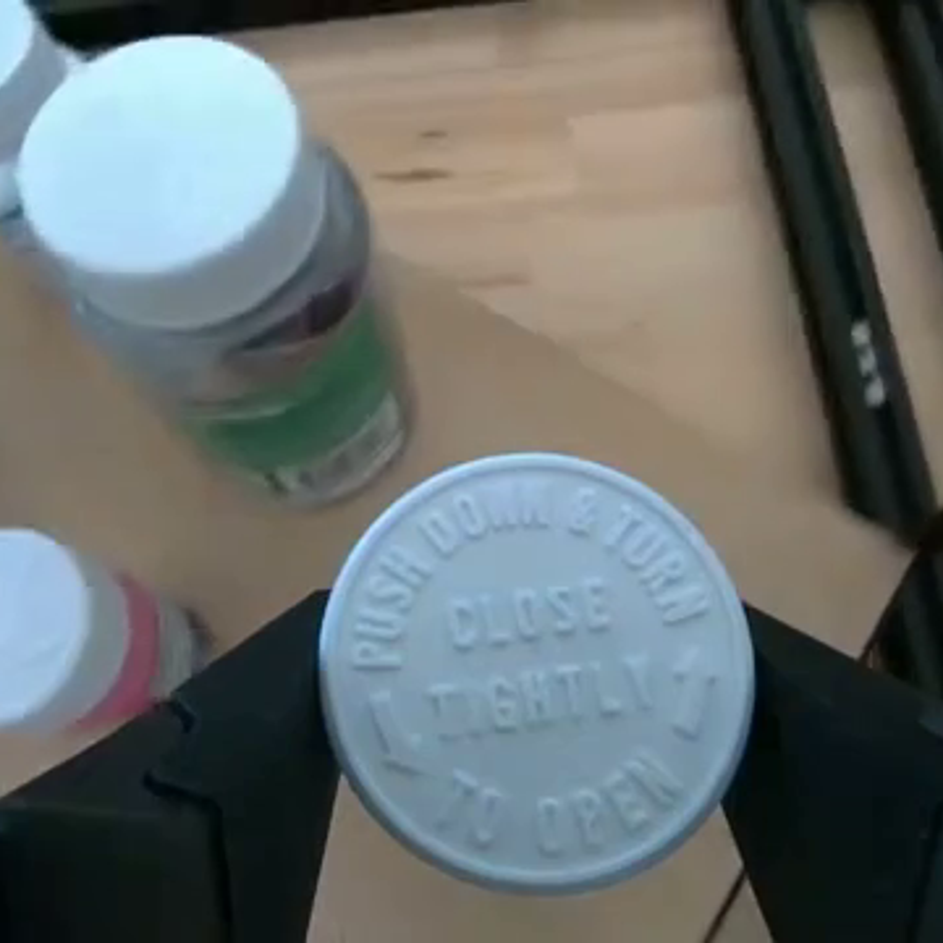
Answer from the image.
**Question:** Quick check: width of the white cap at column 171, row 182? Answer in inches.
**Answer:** 1.8 in

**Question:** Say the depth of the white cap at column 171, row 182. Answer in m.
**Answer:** 0.141 m

